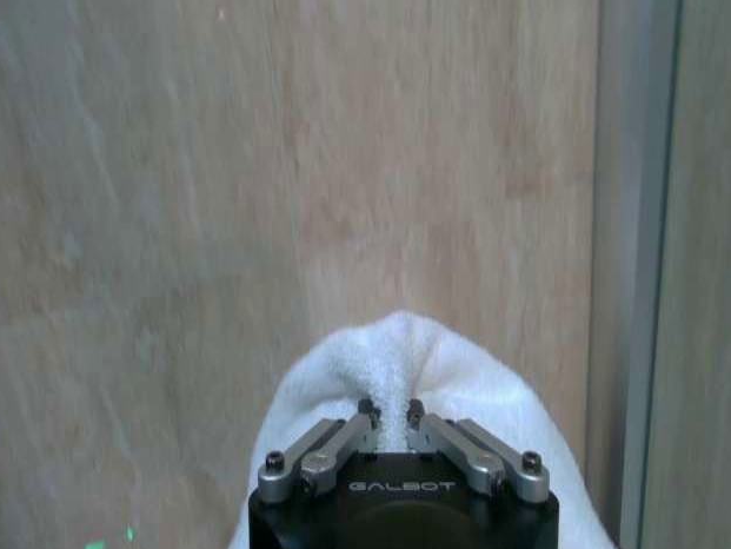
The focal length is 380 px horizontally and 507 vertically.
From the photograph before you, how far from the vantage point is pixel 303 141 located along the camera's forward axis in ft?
0.833

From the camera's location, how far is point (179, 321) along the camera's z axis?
0.251 m

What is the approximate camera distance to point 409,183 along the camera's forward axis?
279 mm

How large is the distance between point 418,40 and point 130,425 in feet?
0.902

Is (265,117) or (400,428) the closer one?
(400,428)

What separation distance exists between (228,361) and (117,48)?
155 millimetres

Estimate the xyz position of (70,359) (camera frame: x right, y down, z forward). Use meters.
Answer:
(-0.182, 0.040, 0.236)

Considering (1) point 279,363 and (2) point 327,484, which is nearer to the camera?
(2) point 327,484

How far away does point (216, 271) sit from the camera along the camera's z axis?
25.3 cm

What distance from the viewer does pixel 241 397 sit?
0.272m

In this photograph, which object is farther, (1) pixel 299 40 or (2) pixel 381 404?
(1) pixel 299 40

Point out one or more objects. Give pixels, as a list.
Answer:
- towel (397,361)

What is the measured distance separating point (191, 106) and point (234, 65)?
32 millimetres

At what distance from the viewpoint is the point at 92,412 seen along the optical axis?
0.804ft

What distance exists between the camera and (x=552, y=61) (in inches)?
11.55

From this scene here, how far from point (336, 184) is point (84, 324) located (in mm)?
170

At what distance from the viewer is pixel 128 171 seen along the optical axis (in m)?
0.230

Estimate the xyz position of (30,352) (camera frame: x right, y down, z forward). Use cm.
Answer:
(-20.1, 3.5, 22.9)
